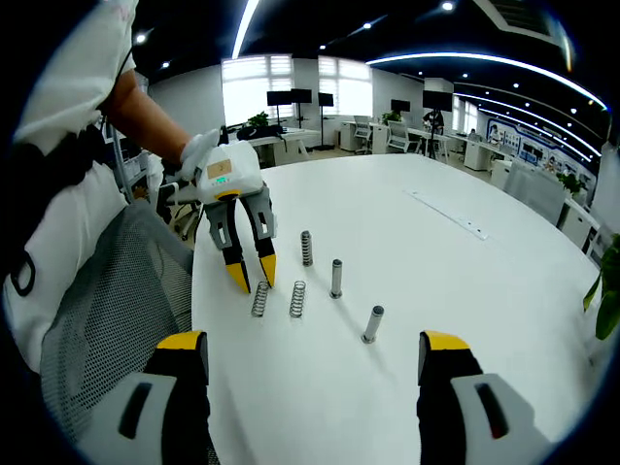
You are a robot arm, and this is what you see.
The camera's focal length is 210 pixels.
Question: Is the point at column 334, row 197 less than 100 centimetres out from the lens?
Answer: yes

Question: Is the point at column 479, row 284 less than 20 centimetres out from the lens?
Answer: no

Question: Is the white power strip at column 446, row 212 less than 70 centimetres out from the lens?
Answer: yes

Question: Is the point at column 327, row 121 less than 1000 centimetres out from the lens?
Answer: yes

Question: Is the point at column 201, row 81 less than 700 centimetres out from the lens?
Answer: yes

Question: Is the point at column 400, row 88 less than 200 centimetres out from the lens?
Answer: no

